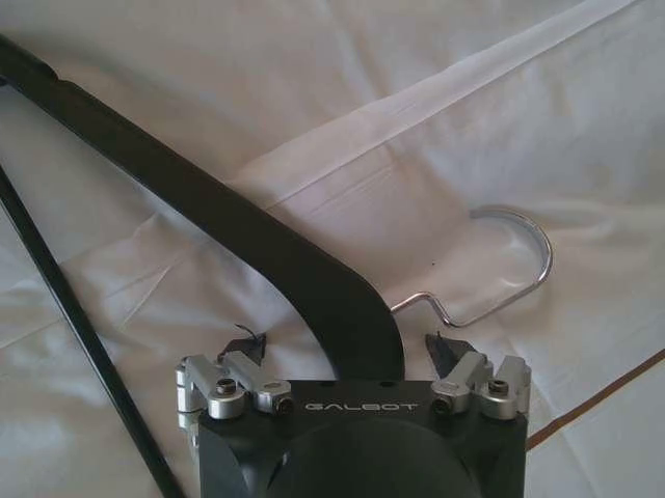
1. how far away is the silver hook @ (550,254) from the camera in this shot
(in centimeters) Reply in plain English.
Approximately 21.7cm.
2. Need depth of point (620,209) from the camera. (in centimeters) Reply in plain English.
Maybe 22.6cm.
3. Find the distance between the silver hook @ (550,254) and point (538,346). (in centimeters) Reply in plain English.
~4.9cm
4. Need depth of point (538,346) from the camera. (in centimeters) Reply in plain English.
Depth: 21.5cm.
